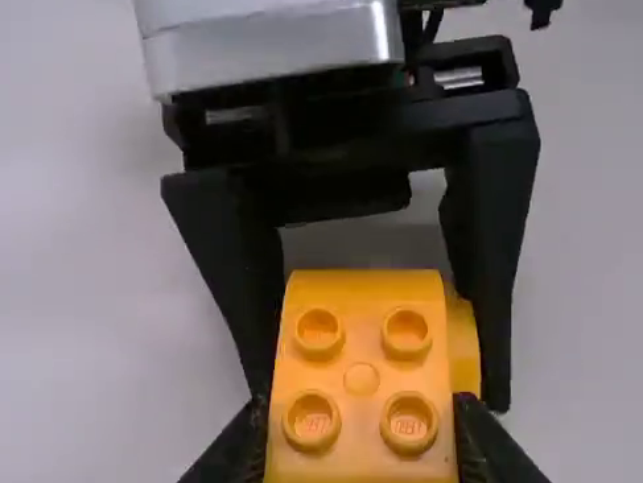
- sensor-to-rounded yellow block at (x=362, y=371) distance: 9.1 cm
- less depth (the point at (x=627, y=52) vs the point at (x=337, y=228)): the point at (x=337, y=228)
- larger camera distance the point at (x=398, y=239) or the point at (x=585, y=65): the point at (x=585, y=65)
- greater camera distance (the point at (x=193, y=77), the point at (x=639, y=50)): the point at (x=639, y=50)
